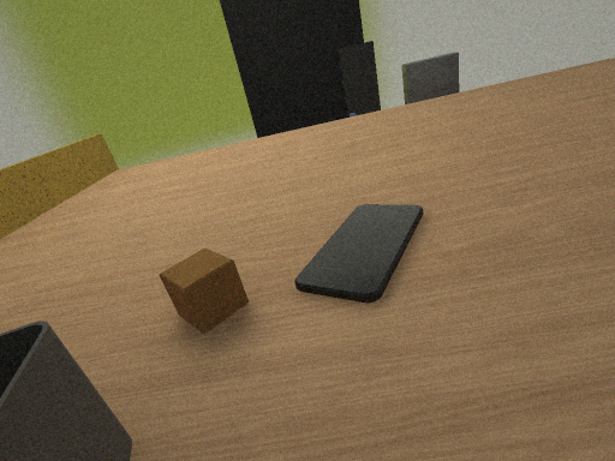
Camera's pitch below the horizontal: 26 degrees
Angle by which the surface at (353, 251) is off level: 0 degrees
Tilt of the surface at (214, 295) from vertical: 0 degrees
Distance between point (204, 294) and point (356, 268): 5 in
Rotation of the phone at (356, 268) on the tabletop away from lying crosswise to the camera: 61 degrees
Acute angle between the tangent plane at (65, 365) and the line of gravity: 0 degrees
